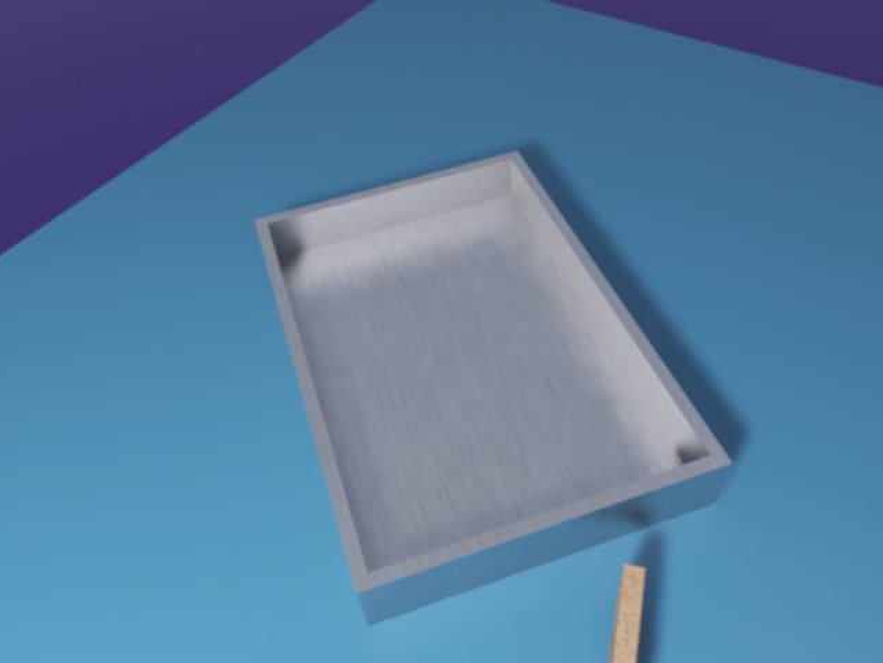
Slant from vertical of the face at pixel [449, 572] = 0 deg
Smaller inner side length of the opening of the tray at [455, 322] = 172 millimetres
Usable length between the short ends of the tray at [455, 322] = 257 millimetres
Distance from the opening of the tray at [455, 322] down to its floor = 31 millimetres
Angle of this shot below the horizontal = 48 deg
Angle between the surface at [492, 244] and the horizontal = 0 deg
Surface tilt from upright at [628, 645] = 89 deg
